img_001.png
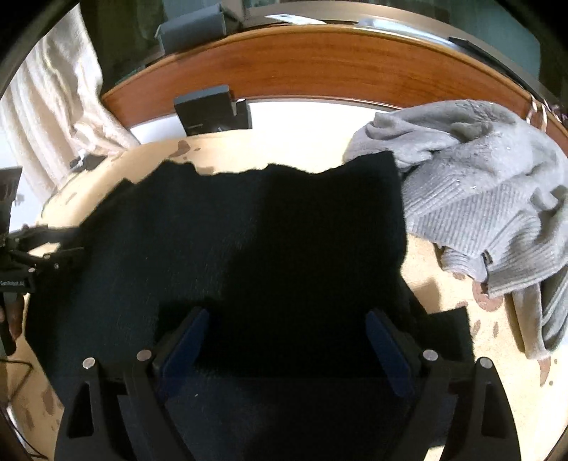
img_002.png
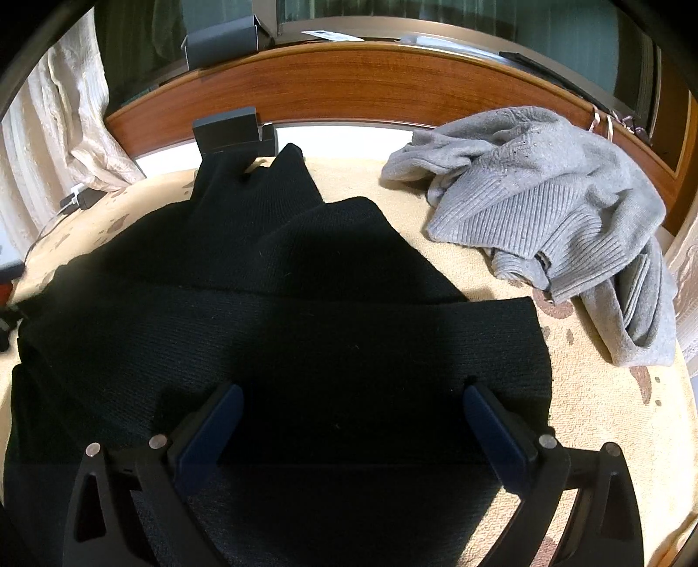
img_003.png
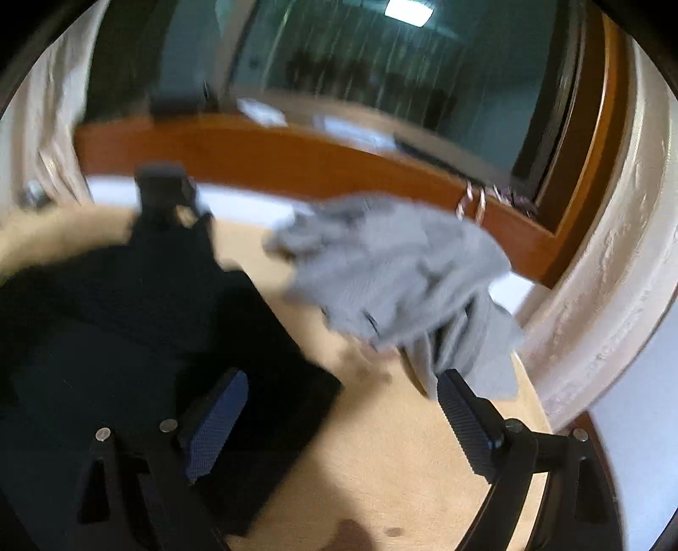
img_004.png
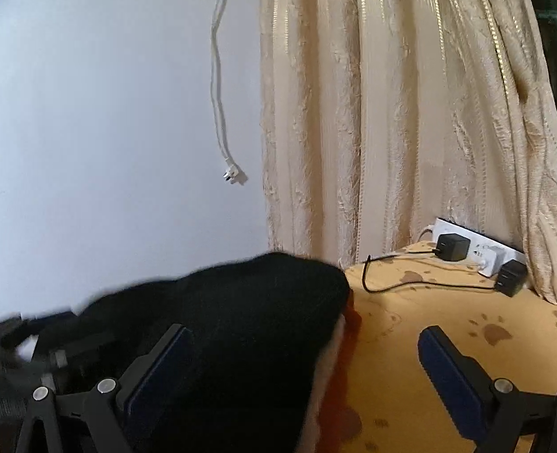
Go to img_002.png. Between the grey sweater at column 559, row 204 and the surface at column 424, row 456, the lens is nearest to the surface at column 424, row 456.
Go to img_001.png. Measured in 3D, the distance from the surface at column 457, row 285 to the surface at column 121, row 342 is 0.242 m.
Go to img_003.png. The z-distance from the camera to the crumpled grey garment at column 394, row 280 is 0.243 m.
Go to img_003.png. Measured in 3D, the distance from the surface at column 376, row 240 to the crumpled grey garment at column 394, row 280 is 0.042 m.
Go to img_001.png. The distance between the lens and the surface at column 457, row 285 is 0.129 m.
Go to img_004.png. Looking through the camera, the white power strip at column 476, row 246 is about 0.397 m away.
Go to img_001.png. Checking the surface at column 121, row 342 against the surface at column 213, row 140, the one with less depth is the surface at column 121, row 342.
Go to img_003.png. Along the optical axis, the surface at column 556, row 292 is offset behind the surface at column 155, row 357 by 0.260 m.
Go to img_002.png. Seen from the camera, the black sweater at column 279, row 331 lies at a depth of 0.121 m.
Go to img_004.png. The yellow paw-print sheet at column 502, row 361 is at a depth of 0.199 m.
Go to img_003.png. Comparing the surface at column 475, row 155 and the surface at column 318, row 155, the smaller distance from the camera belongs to the surface at column 318, row 155.
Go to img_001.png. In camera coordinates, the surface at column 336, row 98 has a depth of 0.239 m.
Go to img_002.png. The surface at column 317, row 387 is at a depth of 0.105 m.
